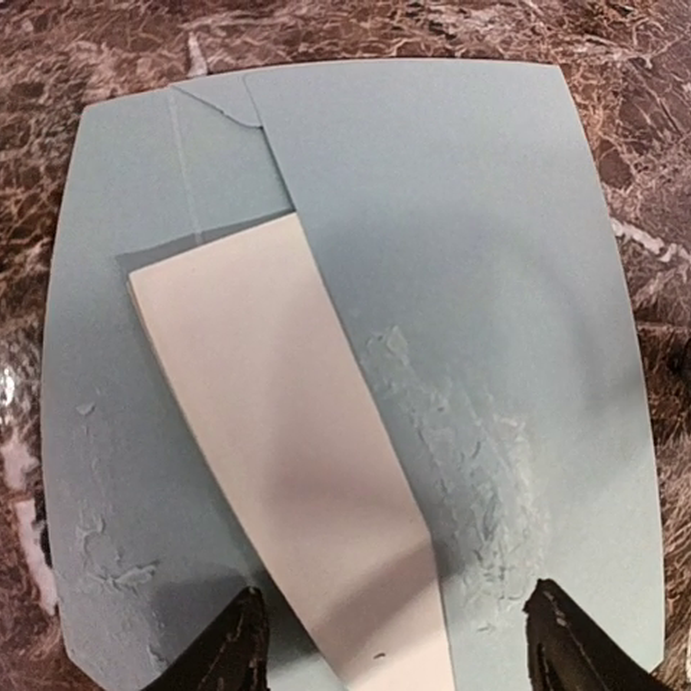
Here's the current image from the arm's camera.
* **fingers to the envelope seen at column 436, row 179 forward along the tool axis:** 5.5 centimeters
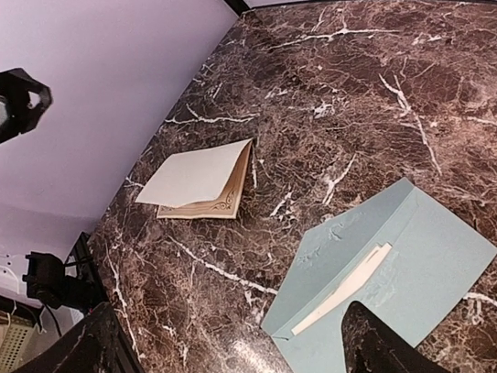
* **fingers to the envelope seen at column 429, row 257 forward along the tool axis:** 11.6 centimeters
